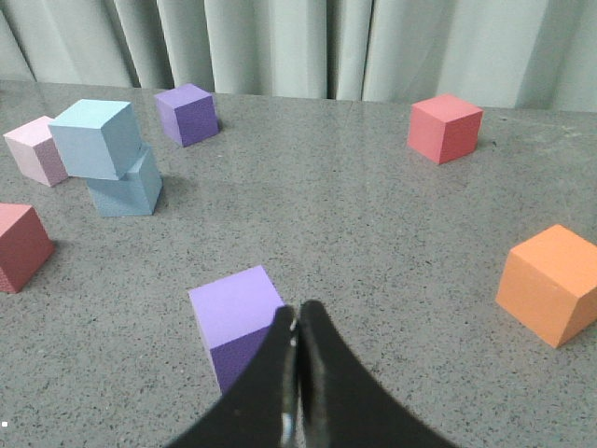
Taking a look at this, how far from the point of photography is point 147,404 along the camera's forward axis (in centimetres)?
34.7

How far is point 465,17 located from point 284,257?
468 mm

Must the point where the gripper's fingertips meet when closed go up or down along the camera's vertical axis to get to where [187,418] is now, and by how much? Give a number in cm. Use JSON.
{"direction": "down", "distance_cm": 11.7}

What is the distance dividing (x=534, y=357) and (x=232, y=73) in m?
0.616

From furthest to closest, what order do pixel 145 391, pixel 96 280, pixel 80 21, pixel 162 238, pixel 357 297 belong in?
pixel 80 21 > pixel 162 238 > pixel 96 280 > pixel 357 297 > pixel 145 391

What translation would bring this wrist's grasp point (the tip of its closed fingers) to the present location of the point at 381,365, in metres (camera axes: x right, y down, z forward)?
(0.065, 0.088, 0.248)

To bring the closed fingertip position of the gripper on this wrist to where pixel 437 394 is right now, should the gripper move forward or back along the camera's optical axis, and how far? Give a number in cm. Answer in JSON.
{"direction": "forward", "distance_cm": 22.7}

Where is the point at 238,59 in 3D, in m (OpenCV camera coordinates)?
(-0.095, -0.256, 0.767)

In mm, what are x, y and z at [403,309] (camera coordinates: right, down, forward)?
(95, 85, 407)

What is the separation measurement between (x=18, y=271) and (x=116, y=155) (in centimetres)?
14.3

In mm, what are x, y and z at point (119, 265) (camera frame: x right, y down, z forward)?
(-178, 53, 466)

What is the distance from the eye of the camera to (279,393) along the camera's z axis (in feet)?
0.245

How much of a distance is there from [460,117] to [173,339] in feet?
1.348

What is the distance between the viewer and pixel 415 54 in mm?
706

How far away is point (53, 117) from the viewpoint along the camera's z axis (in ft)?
2.422

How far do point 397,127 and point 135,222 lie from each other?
384 millimetres

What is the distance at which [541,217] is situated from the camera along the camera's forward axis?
1.626 feet

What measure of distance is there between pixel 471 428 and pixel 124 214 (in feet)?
1.332

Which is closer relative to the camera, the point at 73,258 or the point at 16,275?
the point at 16,275

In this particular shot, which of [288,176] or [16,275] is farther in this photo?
[288,176]

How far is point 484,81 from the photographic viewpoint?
70.7 centimetres

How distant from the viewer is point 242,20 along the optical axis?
733 mm

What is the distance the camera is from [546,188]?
1.763 ft

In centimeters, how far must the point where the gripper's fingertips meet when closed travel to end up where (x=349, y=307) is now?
30.2

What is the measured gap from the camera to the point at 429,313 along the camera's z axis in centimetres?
40.2

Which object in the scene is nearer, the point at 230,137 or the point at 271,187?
the point at 271,187

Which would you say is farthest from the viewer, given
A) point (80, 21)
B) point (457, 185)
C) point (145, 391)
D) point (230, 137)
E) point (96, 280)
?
point (80, 21)
